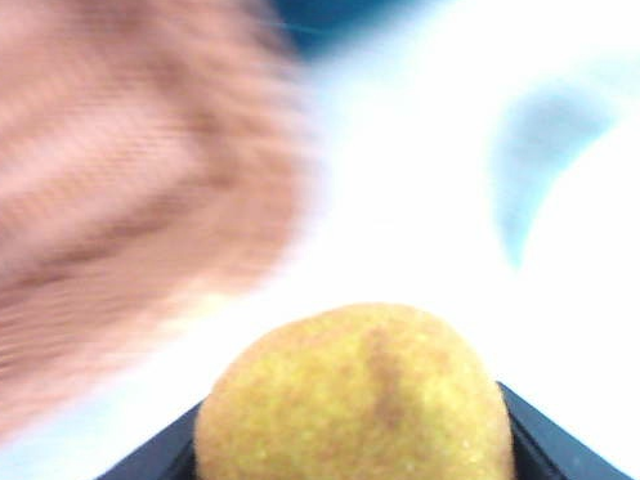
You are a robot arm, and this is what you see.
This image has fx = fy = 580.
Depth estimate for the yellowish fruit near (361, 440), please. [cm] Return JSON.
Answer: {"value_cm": 8.2}
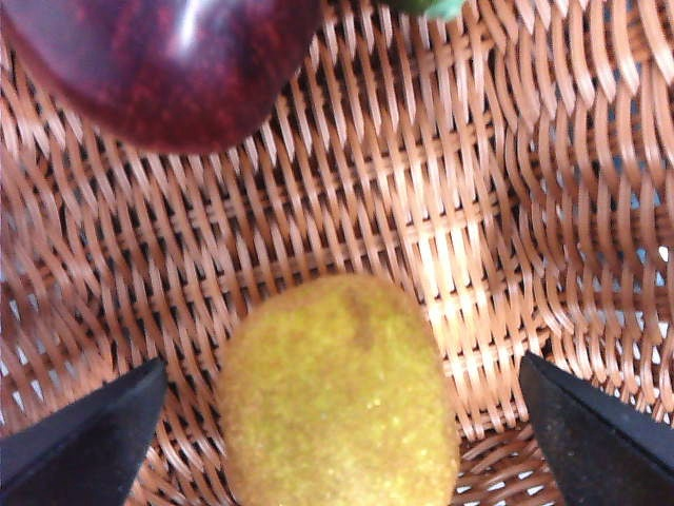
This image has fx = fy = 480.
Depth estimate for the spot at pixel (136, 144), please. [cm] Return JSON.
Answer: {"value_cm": 9.8}
